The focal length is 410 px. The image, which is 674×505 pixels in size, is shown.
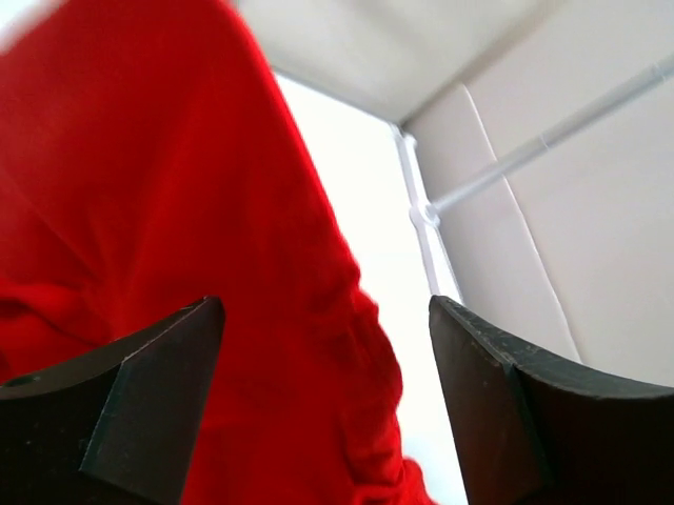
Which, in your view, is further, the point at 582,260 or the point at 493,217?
the point at 493,217

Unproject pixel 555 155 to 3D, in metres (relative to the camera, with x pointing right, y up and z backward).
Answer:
(0.387, 0.185, -0.734)

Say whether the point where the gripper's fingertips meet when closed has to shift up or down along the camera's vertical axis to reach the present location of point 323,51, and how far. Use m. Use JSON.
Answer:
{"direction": "up", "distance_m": 0.359}

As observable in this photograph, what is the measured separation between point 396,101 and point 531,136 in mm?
278

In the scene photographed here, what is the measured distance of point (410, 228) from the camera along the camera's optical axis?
2.475 ft

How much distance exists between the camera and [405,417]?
545 millimetres

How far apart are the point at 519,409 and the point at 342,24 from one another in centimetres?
69.0

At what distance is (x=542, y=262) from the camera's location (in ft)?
2.445

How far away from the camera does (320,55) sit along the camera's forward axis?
0.685 meters

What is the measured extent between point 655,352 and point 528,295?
206mm

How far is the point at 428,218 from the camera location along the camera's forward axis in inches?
29.92

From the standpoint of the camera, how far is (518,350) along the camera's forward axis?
0.092 metres

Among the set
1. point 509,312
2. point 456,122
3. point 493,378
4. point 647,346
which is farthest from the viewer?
point 456,122

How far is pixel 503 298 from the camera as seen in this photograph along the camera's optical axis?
31.16 inches

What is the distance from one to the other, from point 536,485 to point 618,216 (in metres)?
0.735

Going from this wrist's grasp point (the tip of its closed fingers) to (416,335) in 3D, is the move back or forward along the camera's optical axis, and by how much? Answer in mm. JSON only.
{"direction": "forward", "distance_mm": 487}

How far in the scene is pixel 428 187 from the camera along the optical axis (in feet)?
2.986

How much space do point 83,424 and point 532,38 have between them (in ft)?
3.002

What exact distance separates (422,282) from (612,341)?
1.053 ft

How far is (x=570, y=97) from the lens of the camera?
0.718m

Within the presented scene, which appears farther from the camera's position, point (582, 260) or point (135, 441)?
point (582, 260)

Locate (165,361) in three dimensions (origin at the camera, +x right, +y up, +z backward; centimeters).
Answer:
(-4.3, -2.6, -10.1)

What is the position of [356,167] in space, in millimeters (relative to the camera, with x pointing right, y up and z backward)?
(28, 155, -706)

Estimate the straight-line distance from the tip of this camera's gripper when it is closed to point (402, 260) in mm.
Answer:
556

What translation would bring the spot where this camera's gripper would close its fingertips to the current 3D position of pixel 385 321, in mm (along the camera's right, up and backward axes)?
(72, -75, -447)

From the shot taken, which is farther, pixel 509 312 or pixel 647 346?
pixel 509 312

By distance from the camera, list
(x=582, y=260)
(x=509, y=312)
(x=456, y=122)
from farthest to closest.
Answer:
(x=456, y=122), (x=509, y=312), (x=582, y=260)
